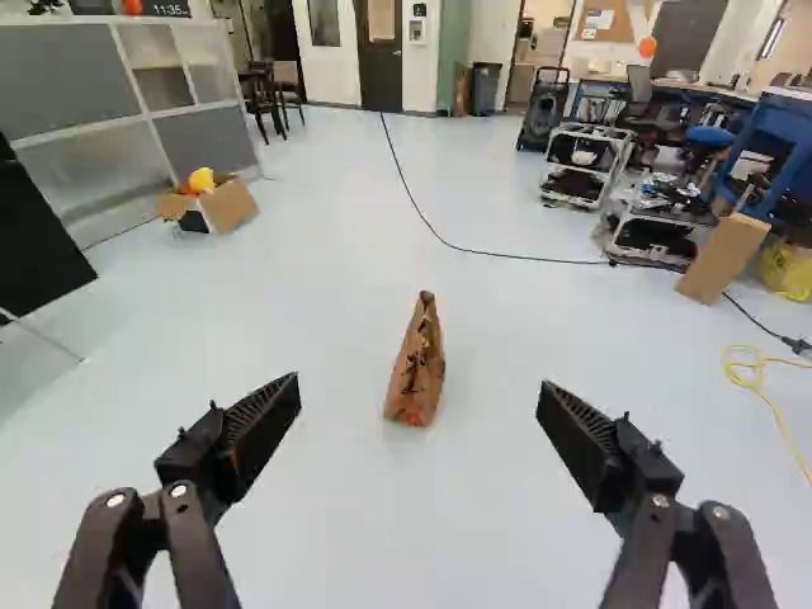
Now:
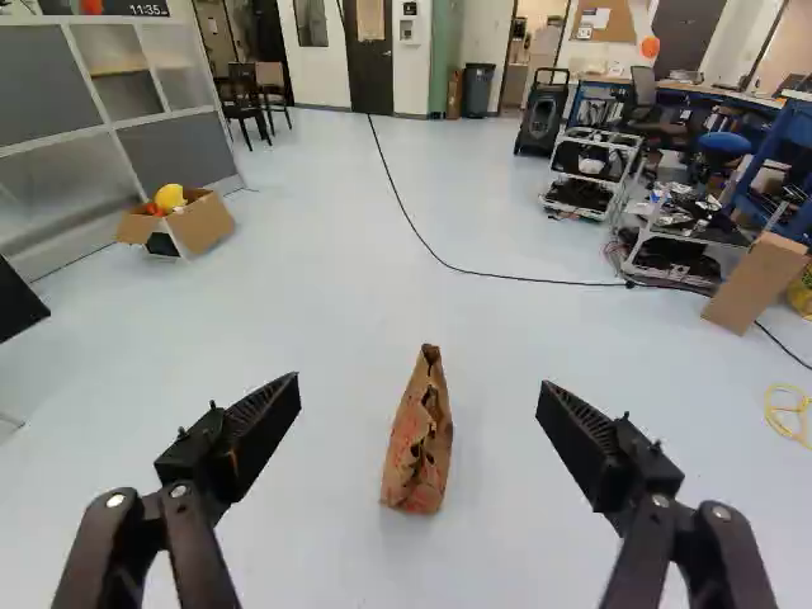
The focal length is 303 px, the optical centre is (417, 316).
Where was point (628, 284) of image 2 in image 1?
[611, 263]
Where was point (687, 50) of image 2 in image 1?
[691, 50]
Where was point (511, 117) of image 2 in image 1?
[516, 114]
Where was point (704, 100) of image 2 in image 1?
[699, 98]
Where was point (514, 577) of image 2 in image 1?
[489, 471]
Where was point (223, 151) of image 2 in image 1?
[245, 142]
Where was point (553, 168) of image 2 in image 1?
[549, 159]
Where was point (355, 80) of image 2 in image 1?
[366, 79]
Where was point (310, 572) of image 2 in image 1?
[327, 463]
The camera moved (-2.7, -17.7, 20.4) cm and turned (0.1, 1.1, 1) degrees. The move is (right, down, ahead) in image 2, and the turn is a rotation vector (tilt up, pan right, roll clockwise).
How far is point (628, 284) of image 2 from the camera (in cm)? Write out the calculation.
In image 1: (611, 263)
Lens distortion: small
Without the rotation = (611, 263) rotated by (-0.1, -1.1, -1) degrees = (602, 261)
Shift in x = 602 - 628 = -26 px
Pixels from centre = 602 - 417 = 185 px
Depth = (focal length * move right - pixels from centre * move ahead) / shift = (303 * (-2.7) - 185 * 20.4) / (-26) = (-818.1 - 3774) / (-26) = -4592.1 / (-26) = 176.6 cm
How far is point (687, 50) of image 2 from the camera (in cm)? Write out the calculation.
In image 1: (691, 50)
Lens distortion: too large to triangulate
Depth ≈ 490.9 cm
